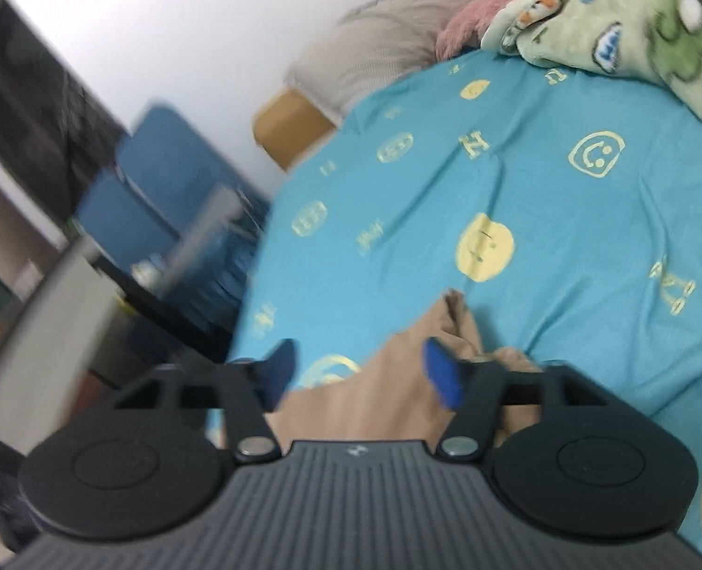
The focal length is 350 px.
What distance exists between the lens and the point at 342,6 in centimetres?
84.9

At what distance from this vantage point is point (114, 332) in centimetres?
116.7

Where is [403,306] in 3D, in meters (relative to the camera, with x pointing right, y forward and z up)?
(0.050, 0.332, -0.021)

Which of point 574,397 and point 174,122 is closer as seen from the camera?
point 574,397

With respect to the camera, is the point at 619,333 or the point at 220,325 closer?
the point at 619,333

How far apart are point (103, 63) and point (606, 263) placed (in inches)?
62.28

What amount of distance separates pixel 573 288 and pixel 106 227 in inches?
65.44

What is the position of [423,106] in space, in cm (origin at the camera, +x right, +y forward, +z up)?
(14.9, 63.8, 36.8)

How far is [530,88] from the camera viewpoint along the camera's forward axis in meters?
0.430

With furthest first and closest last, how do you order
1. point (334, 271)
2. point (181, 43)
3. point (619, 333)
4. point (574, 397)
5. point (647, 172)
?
point (181, 43)
point (334, 271)
point (647, 172)
point (619, 333)
point (574, 397)

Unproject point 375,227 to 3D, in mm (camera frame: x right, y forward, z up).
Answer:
(32, 458, 77)

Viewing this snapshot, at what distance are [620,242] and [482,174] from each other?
19.3 cm

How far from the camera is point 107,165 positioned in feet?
4.043

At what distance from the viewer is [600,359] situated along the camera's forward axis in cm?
18.0

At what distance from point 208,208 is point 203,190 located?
7.4cm

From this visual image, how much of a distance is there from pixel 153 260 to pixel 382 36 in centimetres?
124.4

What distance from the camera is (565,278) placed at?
0.775 feet

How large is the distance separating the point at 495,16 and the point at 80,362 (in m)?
1.108

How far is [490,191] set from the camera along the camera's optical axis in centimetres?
34.6

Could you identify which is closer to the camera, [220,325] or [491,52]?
[491,52]

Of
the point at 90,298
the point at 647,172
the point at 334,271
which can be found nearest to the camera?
the point at 647,172

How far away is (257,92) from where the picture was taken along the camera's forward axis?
3.407 feet

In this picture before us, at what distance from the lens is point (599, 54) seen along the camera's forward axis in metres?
0.301
